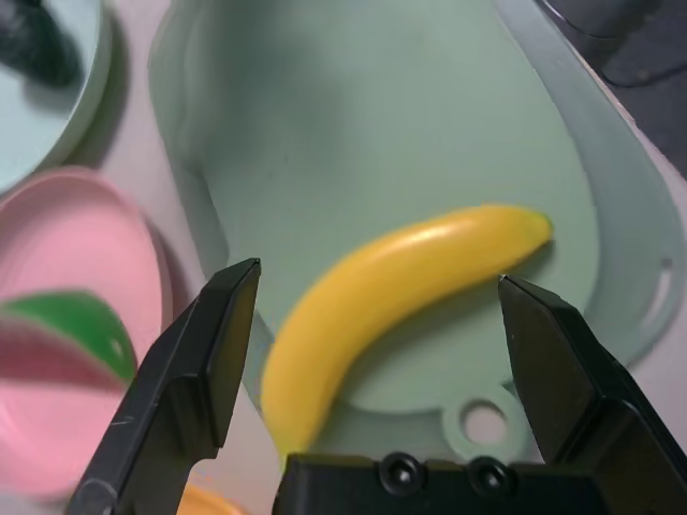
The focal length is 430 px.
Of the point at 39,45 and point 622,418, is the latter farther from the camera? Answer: no
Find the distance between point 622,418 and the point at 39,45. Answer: approx 410 mm
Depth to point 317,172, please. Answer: I'd estimate 243 mm.
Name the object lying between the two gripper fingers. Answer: A yellow banana
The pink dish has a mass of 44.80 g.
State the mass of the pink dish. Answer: The pink dish has a mass of 44.80 g.
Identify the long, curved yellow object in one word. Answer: Banana
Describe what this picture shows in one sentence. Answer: A black gripper is positioned over a yellow banana on a pale green tray or board, with a pink dish holding a green and pink item and part of another pale dish to the left.
